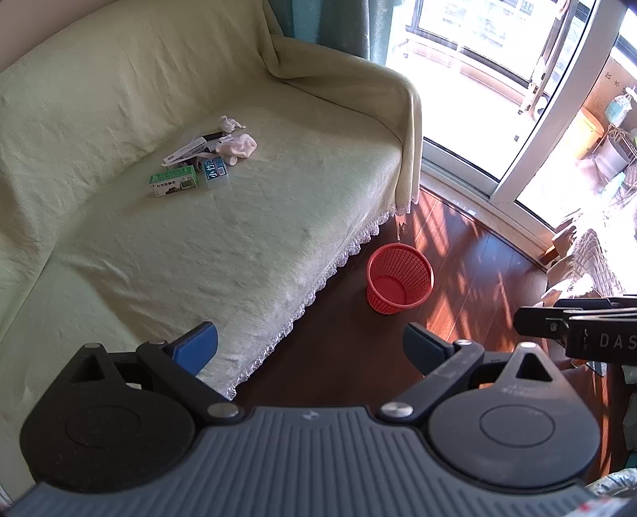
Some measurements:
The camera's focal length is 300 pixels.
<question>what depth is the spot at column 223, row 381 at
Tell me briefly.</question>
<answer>Around 21.0 in.</answer>
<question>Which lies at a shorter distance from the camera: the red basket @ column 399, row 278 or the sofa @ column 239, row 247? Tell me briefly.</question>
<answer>Going with the sofa.</answer>
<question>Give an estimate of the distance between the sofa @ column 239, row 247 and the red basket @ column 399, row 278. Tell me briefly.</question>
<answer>roughly 23.7 in</answer>
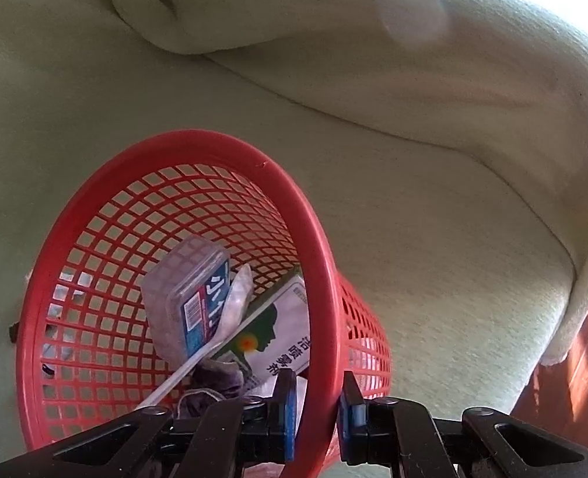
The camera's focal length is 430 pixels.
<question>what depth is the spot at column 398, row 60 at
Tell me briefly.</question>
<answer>Around 12.2 in.</answer>
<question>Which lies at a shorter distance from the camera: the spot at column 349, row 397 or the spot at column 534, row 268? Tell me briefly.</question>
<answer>Going with the spot at column 349, row 397.</answer>
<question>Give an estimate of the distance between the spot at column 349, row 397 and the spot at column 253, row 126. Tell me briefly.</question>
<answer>roughly 14.1 in</answer>
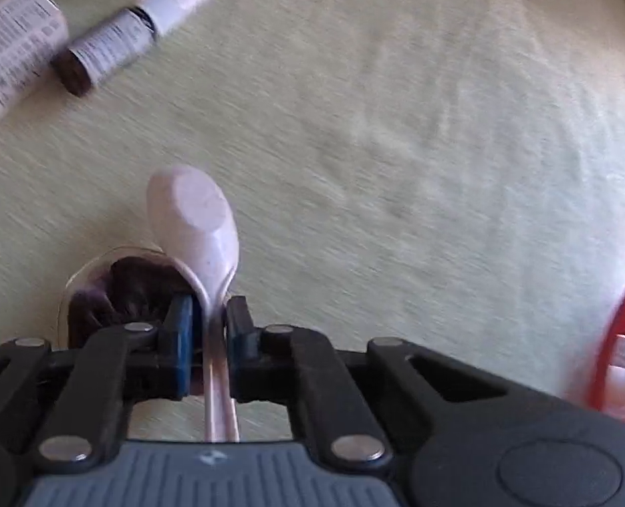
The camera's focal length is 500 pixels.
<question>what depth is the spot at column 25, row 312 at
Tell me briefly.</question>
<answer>Around 7.2 in.</answer>
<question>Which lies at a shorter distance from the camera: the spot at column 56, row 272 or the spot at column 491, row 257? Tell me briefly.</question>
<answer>Going with the spot at column 56, row 272.</answer>
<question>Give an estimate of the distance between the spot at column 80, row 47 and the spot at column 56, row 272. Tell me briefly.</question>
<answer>roughly 4.0 in</answer>
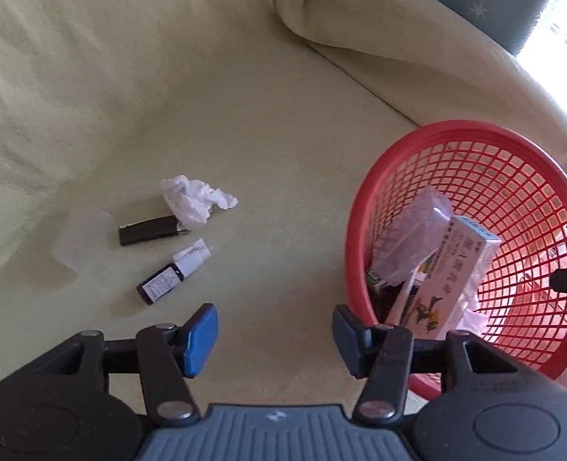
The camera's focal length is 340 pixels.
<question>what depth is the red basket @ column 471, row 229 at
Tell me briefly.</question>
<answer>Around 9.0 in.</answer>
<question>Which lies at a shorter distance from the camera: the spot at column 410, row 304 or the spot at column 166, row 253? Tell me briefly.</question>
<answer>Going with the spot at column 410, row 304.</answer>
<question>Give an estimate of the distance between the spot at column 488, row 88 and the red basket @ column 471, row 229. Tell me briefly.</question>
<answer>roughly 10.6 in</answer>
